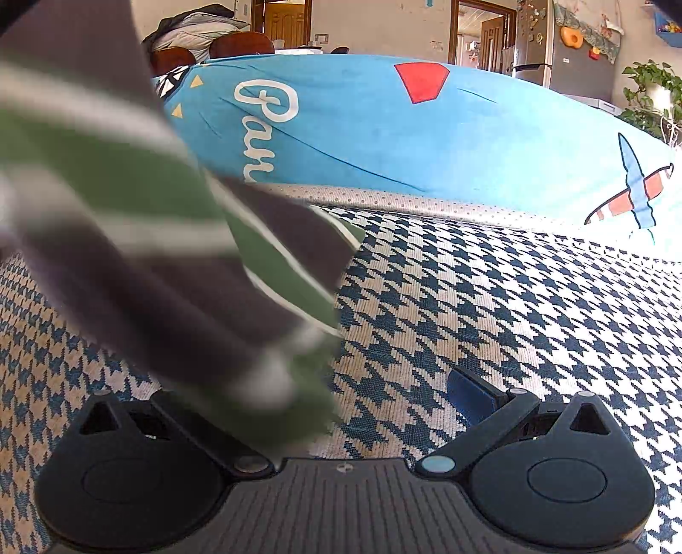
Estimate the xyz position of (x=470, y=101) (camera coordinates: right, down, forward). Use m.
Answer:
(0.136, -0.209, 0.273)

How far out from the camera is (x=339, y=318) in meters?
0.181

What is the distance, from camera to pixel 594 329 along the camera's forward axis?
170 millimetres

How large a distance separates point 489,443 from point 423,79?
0.346 m

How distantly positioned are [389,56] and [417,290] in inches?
11.02

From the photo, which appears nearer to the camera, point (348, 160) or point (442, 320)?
point (442, 320)

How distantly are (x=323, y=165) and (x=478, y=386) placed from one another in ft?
0.943

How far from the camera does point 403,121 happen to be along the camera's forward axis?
0.961 feet

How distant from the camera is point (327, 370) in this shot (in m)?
0.152

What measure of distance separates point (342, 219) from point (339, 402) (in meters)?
0.182

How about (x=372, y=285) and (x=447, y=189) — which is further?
(x=447, y=189)

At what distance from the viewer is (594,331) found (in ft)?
0.553

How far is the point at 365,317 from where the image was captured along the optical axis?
7.16 inches

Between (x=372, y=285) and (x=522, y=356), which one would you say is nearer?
(x=522, y=356)

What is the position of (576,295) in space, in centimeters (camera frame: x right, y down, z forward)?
(18.2, -0.1, 19.9)

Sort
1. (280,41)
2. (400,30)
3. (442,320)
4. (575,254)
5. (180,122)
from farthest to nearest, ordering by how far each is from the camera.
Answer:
(400,30) → (280,41) → (180,122) → (575,254) → (442,320)

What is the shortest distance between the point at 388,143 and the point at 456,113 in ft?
0.274

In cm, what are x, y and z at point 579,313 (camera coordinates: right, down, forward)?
(17.1, 1.2, 18.4)

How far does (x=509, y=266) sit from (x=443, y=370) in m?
0.127

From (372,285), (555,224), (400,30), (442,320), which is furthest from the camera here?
(400,30)

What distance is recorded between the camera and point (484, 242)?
0.847ft

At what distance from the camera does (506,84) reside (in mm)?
261

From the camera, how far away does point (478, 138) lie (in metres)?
0.285
